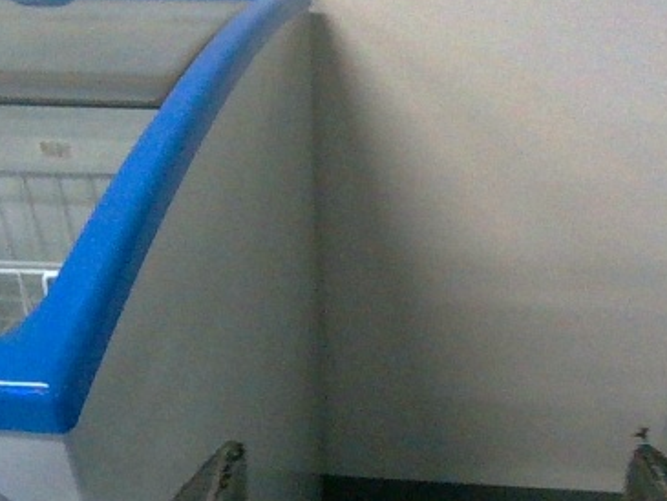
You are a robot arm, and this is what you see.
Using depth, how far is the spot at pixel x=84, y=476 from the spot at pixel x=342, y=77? About 50.0 centimetres.
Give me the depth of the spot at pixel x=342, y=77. About 69.9 centimetres.
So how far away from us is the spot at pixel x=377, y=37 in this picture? Close to 67.8 centimetres.
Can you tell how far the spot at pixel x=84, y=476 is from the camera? About 27.9 centimetres.
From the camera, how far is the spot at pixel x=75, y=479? Its depth is about 27.4 centimetres.
